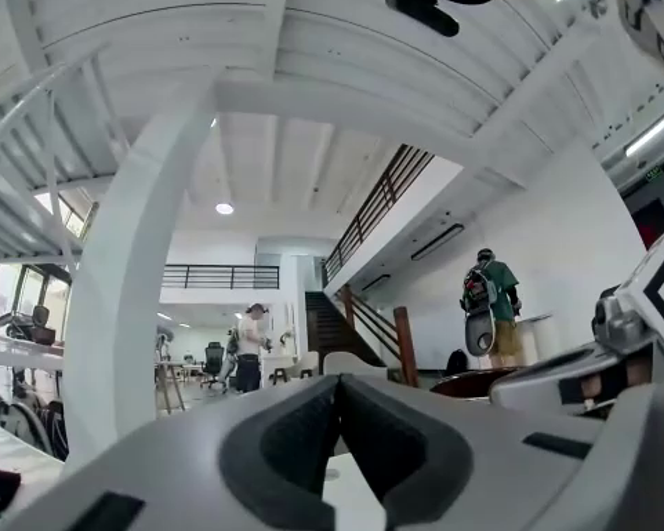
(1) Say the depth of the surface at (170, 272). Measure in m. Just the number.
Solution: 5.42
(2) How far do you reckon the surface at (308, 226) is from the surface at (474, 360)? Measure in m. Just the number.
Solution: 6.08
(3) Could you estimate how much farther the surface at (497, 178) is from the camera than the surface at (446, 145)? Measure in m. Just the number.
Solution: 0.66
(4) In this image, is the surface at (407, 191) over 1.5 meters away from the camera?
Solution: Yes
